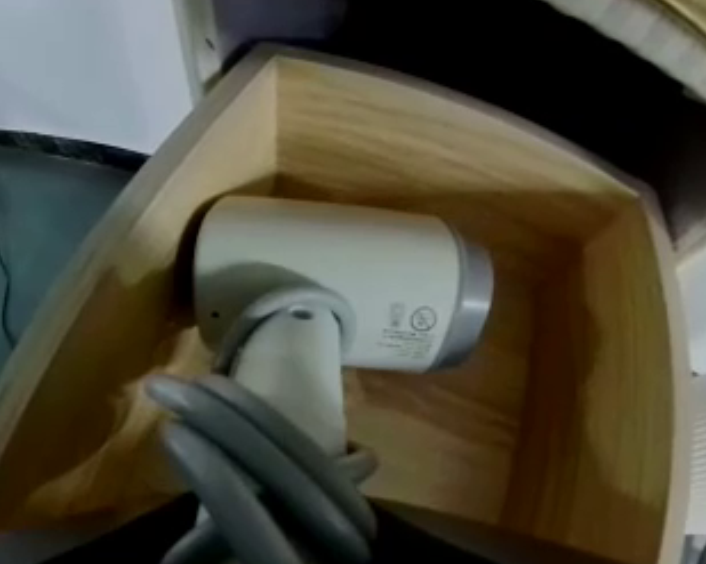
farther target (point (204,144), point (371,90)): point (371,90)
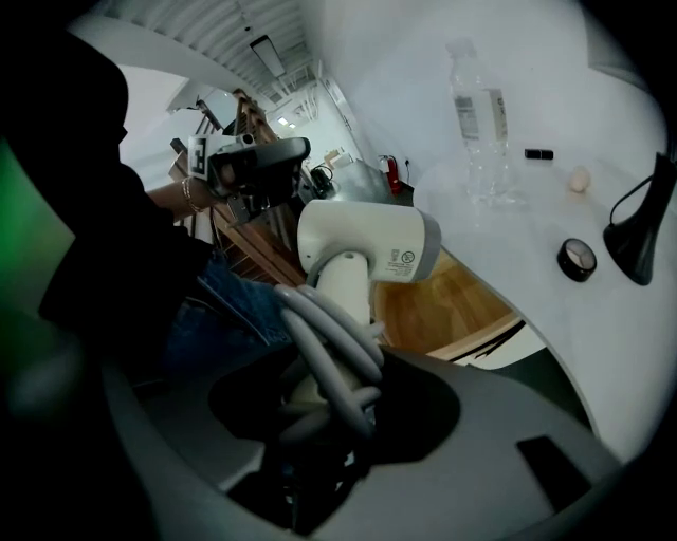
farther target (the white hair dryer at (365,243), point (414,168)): point (414,168)
